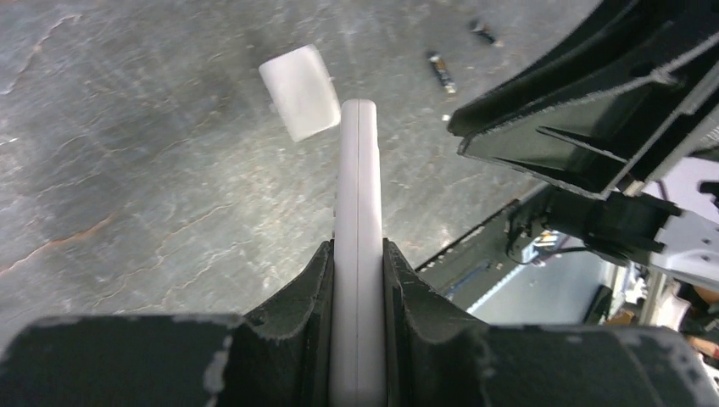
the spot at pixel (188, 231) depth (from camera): 24cm
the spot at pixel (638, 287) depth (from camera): 102cm
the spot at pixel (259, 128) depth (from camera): 25cm
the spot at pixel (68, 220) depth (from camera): 20cm
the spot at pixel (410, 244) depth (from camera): 38cm
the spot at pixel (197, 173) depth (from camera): 23cm
